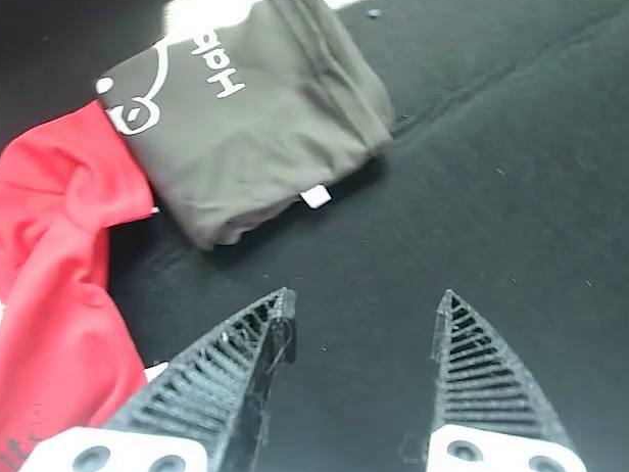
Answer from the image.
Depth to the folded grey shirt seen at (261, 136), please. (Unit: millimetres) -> 322 mm
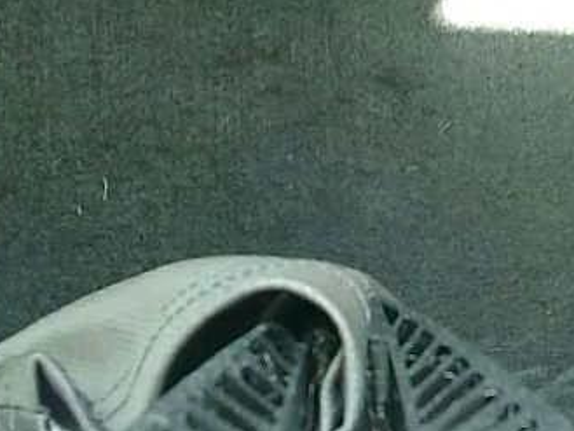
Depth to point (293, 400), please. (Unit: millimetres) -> 108 mm
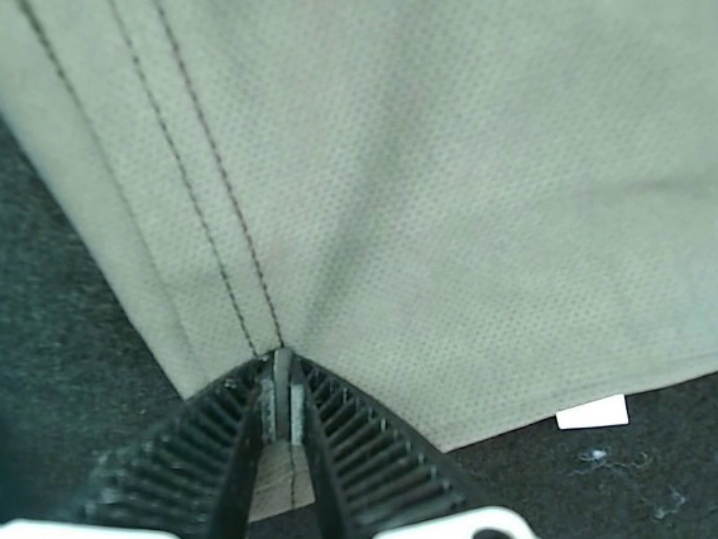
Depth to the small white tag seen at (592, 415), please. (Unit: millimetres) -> 163 mm
